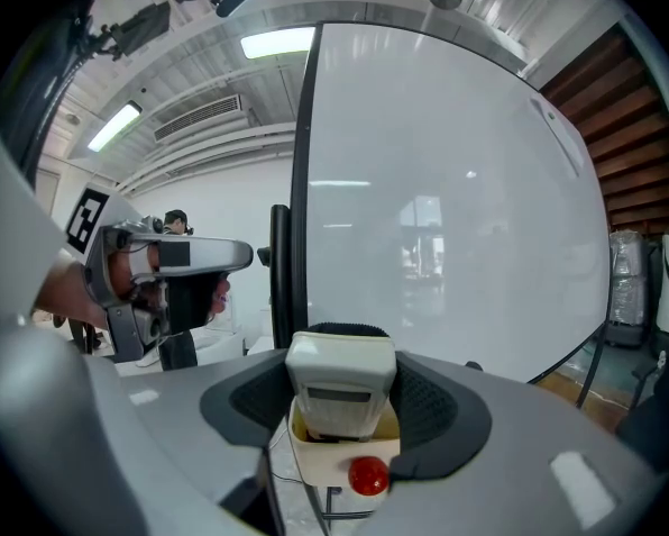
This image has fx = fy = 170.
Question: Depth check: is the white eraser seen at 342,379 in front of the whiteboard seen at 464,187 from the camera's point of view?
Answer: Yes.

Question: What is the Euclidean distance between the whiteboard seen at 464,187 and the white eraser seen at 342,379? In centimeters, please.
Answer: 26.9 centimeters.

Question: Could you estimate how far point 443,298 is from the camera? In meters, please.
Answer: 0.188 meters.

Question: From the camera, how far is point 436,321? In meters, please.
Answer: 0.189 meters.

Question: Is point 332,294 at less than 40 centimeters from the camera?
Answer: Yes.

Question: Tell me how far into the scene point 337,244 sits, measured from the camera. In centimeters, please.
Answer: 18.9 centimeters.

